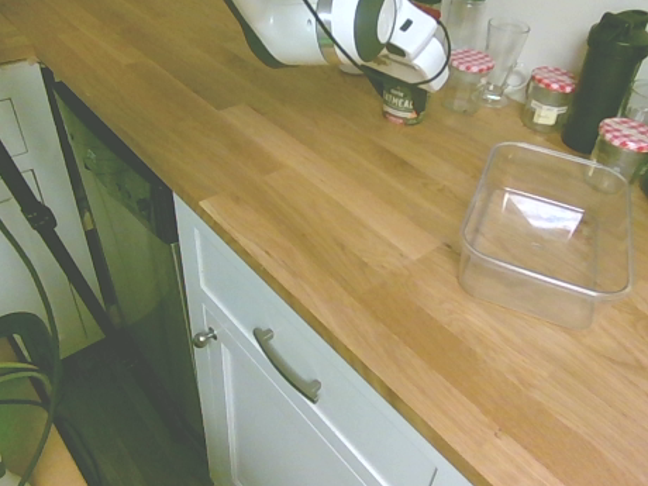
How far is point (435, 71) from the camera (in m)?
0.77
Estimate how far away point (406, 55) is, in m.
0.74
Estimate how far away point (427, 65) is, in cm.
75.5
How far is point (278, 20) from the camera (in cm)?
65.4
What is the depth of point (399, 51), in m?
0.74
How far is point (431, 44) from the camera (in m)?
0.76
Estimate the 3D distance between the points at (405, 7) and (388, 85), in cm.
20.6
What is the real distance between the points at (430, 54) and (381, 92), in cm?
19.4
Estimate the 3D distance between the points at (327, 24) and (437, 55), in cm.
19.4
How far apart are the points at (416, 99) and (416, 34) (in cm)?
15.4
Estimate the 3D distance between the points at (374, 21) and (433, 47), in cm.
15.2
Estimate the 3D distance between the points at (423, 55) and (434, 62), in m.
0.02
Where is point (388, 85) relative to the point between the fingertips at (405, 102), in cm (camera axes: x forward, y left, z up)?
0.4, 2.8, 3.0
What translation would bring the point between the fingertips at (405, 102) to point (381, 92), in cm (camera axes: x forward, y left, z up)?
0.0, 4.1, 1.7
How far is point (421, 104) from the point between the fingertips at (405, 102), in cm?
5.7
